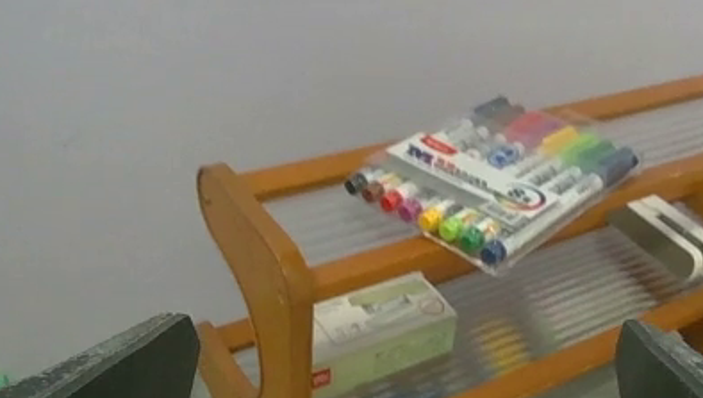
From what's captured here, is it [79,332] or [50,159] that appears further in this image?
[79,332]

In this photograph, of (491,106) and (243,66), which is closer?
(491,106)

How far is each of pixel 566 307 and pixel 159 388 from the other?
45.1 centimetres

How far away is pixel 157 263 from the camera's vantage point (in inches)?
26.25

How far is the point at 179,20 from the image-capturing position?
1.877 ft

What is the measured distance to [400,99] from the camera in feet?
2.124

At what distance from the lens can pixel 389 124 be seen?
0.657 m

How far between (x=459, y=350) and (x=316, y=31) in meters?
0.266

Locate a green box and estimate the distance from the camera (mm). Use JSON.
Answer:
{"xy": [409, 347], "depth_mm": 476}

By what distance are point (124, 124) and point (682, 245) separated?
434 mm

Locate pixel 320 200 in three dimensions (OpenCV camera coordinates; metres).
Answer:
(-0.014, 0.001, 0.398)

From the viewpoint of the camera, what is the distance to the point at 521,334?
0.513m

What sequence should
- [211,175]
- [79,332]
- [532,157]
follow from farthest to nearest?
[79,332]
[532,157]
[211,175]

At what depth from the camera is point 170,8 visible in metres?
0.565

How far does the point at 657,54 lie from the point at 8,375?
0.640 m

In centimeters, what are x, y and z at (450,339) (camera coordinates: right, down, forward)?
(6.5, 9.2, 49.3)

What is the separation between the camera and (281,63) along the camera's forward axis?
1.985 ft

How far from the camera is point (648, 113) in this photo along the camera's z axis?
20.40 inches
